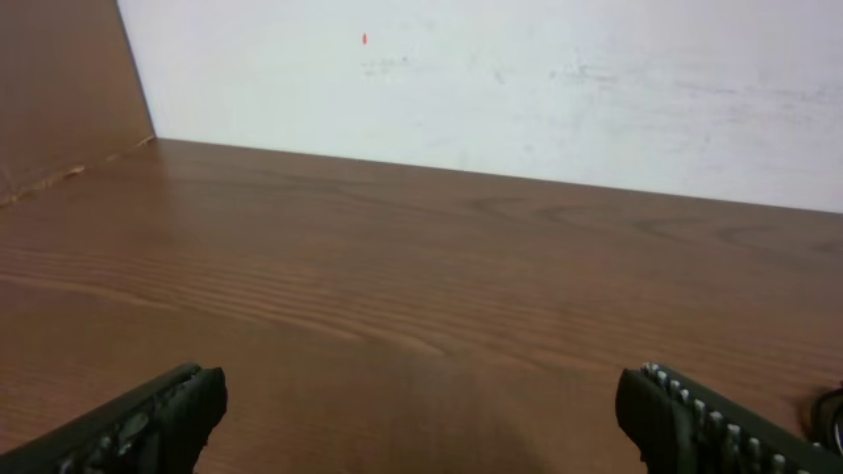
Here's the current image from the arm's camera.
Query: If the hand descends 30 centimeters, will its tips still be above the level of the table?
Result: No
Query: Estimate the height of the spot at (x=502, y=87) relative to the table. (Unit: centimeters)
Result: About 12.0 centimeters
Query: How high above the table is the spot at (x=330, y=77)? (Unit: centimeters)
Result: About 11.4 centimeters
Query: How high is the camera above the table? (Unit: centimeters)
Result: About 24.4 centimeters
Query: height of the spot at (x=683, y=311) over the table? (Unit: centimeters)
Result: About 0.0 centimeters
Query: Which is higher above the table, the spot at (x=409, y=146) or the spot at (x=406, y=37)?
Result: The spot at (x=406, y=37)
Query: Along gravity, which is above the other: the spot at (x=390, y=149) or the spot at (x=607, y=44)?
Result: The spot at (x=607, y=44)
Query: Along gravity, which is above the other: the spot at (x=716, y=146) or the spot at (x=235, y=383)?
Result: The spot at (x=716, y=146)
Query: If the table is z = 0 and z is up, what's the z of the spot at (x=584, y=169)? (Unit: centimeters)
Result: About 2.1 centimeters
